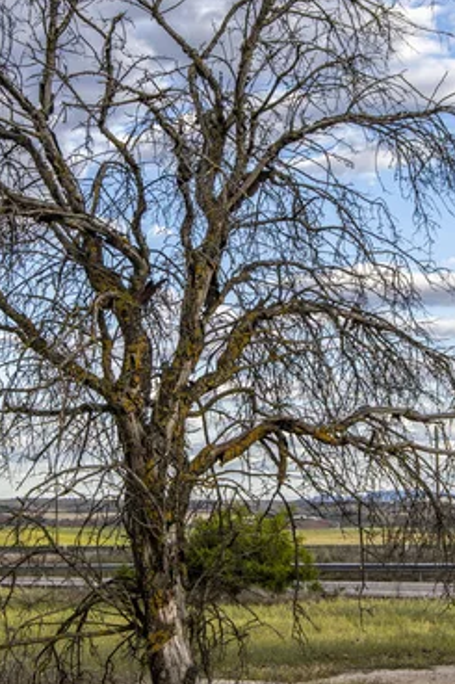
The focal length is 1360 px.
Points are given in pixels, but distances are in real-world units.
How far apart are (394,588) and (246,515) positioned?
3063cm

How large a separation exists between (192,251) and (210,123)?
1.52 metres

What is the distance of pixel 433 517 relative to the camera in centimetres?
1111

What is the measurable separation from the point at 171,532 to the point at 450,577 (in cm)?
243

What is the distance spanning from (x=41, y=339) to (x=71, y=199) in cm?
199

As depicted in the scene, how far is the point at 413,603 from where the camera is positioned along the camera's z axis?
109ft

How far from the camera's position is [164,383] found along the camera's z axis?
35.4 feet

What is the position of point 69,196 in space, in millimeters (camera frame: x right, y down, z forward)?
(-1321, -1220, 11358)

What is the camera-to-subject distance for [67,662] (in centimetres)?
1177

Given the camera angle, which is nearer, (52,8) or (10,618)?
(52,8)

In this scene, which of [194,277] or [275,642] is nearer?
[194,277]

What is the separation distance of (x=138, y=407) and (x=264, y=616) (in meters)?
19.3

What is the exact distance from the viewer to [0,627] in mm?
26577

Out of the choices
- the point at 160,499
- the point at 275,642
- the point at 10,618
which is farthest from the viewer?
the point at 10,618

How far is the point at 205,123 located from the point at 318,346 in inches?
88.1

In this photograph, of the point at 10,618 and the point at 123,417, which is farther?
the point at 10,618

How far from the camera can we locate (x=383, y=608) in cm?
3086

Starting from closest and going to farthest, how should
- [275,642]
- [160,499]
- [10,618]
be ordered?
1. [160,499]
2. [275,642]
3. [10,618]

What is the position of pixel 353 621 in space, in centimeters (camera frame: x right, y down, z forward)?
(250, 553, 2702)

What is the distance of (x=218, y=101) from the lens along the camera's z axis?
1170 cm

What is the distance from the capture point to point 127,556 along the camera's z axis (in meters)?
10.8

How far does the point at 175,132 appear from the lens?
11409 millimetres

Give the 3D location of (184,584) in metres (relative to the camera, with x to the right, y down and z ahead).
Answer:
(-0.34, 1.95, 10.94)
